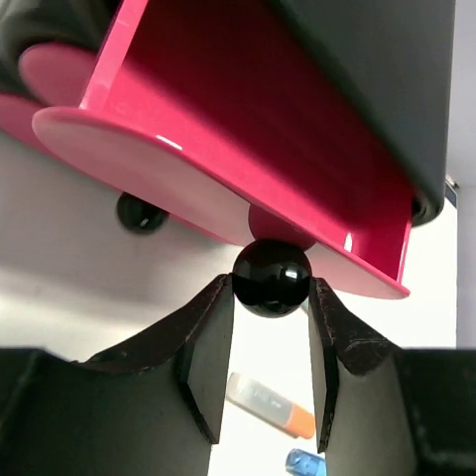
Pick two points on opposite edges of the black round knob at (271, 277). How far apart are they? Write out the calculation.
Physical size ≈ 2.8 cm
Edge pixels: (266, 317), (276, 241)
Size in pixels = √((276 - 266)² + (317 - 241)²) = 77 px
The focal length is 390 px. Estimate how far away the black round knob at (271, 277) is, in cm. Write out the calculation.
Distance from the camera = focal length · physical size / size in pixels = 390 · 2.8 / 77 = 14.2 cm
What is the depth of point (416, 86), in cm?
17.5
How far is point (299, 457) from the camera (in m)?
0.37
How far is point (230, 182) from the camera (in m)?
0.10
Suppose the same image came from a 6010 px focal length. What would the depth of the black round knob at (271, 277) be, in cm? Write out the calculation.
Distance from the camera = focal length · physical size / size in pixels = 6010 · 2.8 / 77 = 218.5 cm
